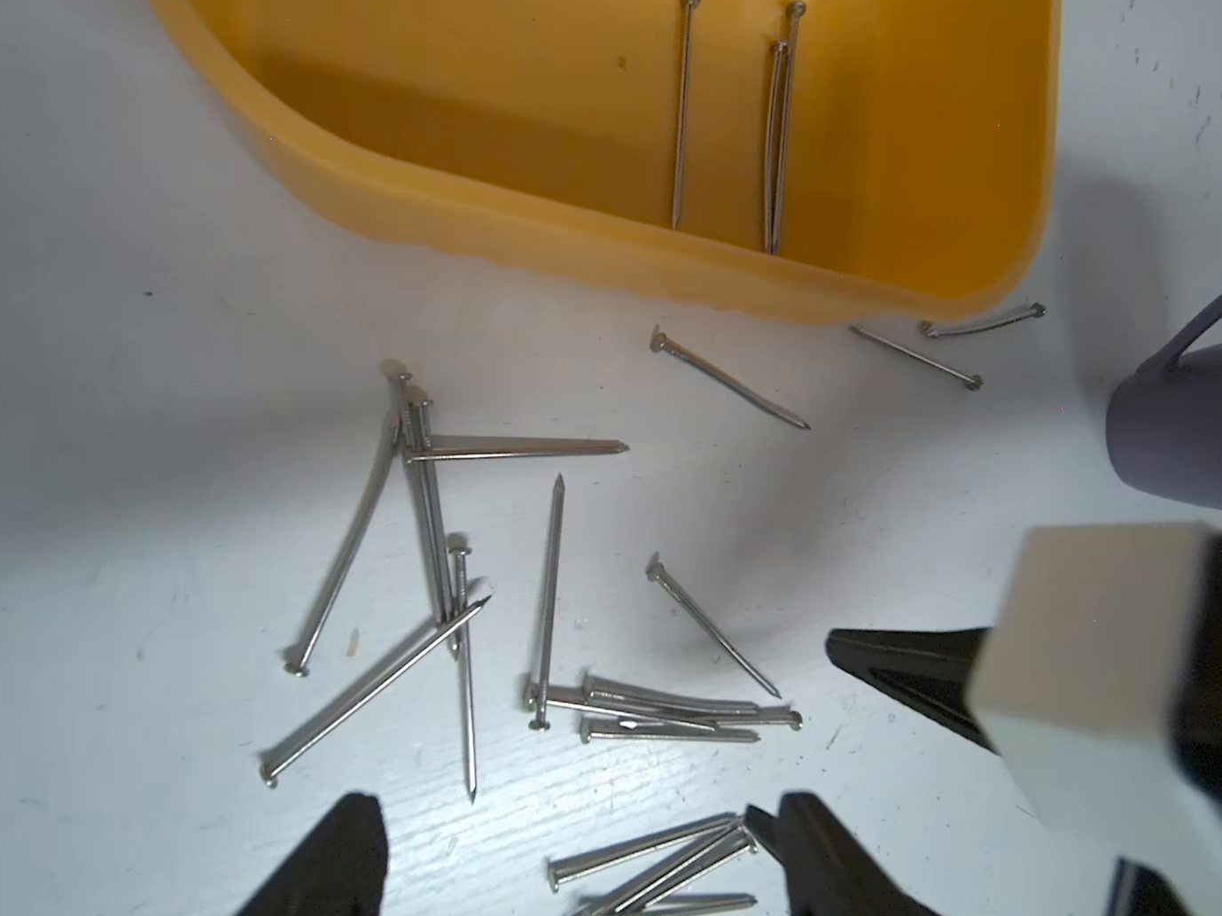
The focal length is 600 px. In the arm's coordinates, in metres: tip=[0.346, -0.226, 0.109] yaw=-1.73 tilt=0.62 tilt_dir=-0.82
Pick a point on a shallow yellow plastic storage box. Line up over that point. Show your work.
Shallow yellow plastic storage box: pixel (457, 99)
Spot straight below the gripper: (464, 660)
Error right in the picture ≈ -0.003 m
Error up in the picture ≈ 0.159 m
Picture right, in the arm's axes = (cos(yaw), sin(yaw)) = (cos(-1.73), sin(-1.73)) = (-0.159, -0.987)
Picture up, in the arm's axes = (-sin(yaw), cos(yaw)) = (0.987, -0.159)
Move = error right * picture right + error up * picture up = -0.003 * (-0.159, -0.987) + 0.159 * (0.987, -0.159) = (0.157, -0.022) m
Goal = tip + move = (0.346, -0.226) + (0.157, -0.022) = (0.503, -0.248) m
Distance to move = sqrt(0.157^2 + (-0.022)^2) = 0.159 m
Lined up already (within 0.02 m)? 0.159 >= 0.02, so no
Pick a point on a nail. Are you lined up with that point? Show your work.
Nail: pixel (664, 343)
Spot straight below the gripper: (464, 660)
Error right in the picture ≈ 0.067 m
Error up in the picture ≈ 0.096 m
Picture right, in the arm's axes = (cos(yaw), sin(yaw)) = (cos(-1.73), sin(-1.73)) = (-0.159, -0.987)
Picture up, in the arm's axes = (-sin(yaw), cos(yaw)) = (0.987, -0.159)
Move = error right * picture right + error up * picture up = 0.067 * (-0.159, -0.987) + 0.096 * (0.987, -0.159) = (0.084, -0.081) m
Goal = tip + move = (0.346, -0.226) + (0.084, -0.081) = (0.430, -0.307) m
Distance to move = sqrt(0.084^2 + (-0.081)^2) = 0.117 m
Lined up (within 0.02 m)? 0.117 >= 0.02, so no
